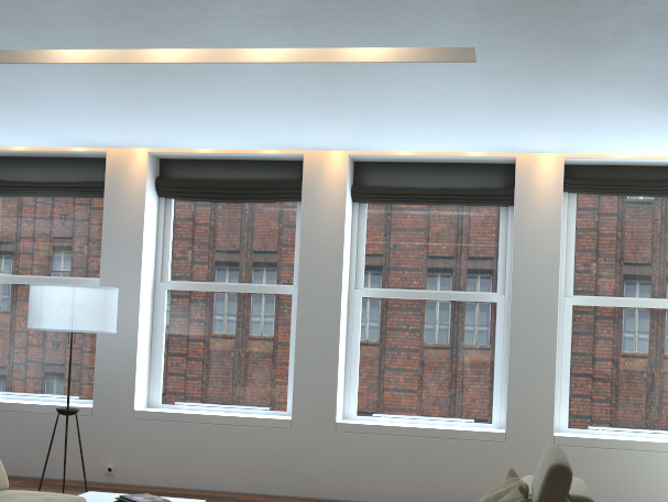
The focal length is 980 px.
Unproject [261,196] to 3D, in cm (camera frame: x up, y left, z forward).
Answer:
(49, 66, 892)

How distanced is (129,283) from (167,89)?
109 inches

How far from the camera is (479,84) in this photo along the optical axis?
6014 mm

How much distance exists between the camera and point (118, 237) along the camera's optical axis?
8.89 m

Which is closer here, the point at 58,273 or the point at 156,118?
the point at 156,118

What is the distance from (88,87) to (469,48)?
8.55 ft

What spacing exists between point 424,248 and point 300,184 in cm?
125

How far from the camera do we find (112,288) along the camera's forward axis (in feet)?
25.8

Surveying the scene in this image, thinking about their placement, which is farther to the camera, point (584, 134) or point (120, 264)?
point (120, 264)

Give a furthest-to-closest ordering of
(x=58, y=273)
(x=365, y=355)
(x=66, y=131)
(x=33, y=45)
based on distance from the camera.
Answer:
(x=58, y=273)
(x=365, y=355)
(x=66, y=131)
(x=33, y=45)

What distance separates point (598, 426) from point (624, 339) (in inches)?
30.7

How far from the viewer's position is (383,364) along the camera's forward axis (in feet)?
28.4

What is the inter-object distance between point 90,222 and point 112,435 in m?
2.05

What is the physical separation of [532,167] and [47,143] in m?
4.22

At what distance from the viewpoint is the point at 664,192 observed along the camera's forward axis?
8267 millimetres

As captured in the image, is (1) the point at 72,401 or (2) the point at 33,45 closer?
(2) the point at 33,45

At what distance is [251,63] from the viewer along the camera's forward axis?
5803 mm

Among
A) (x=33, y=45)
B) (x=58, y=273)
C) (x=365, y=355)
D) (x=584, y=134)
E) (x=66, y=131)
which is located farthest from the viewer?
(x=58, y=273)

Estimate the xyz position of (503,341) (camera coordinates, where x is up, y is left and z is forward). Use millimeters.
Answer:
(-795, -1484, 8491)

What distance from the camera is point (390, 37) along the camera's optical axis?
5185 millimetres

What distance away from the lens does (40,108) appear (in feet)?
23.9

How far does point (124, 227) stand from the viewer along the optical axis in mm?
8885

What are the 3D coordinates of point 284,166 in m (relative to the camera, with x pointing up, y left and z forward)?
(0.76, 0.45, 8.96)
